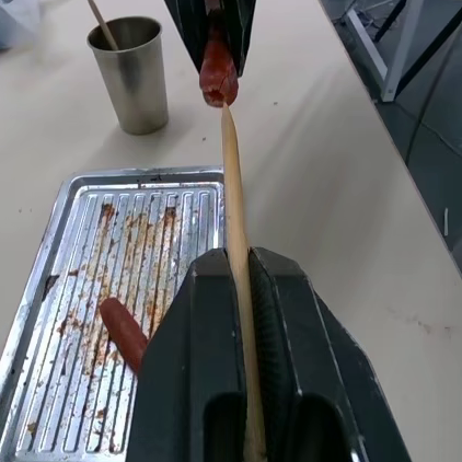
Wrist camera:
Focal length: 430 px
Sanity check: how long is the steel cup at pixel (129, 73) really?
about 9.9 centimetres
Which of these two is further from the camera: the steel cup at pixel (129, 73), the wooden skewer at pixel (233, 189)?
the steel cup
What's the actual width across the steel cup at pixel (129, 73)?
about 5.0 centimetres
